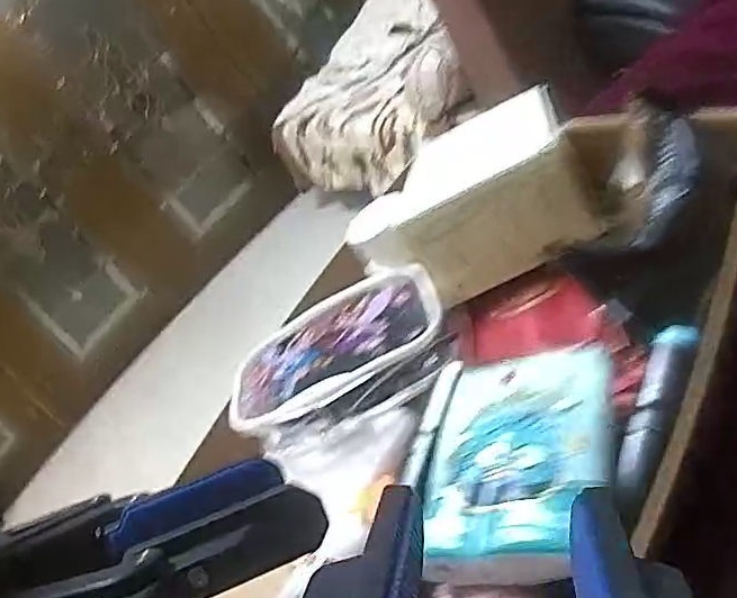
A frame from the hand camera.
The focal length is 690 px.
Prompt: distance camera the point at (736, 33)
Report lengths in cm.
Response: It's roughly 38 cm from the lens.

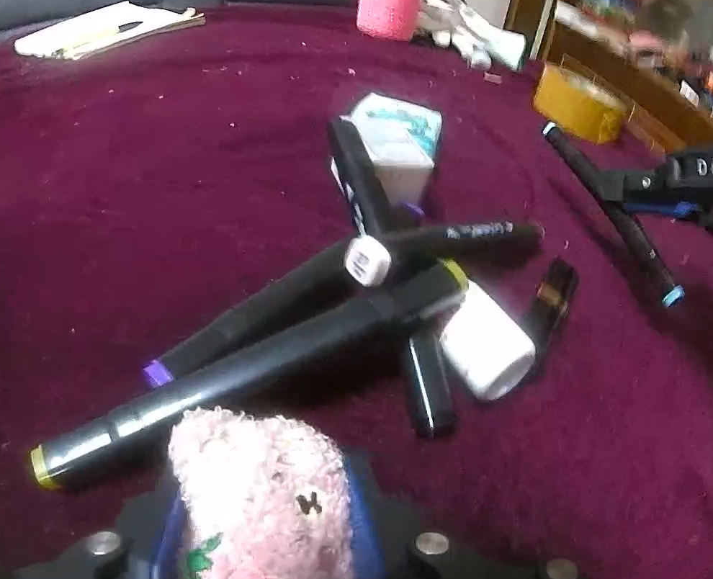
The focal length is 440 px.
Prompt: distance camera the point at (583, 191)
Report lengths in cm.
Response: It's roughly 32 cm from the lens.

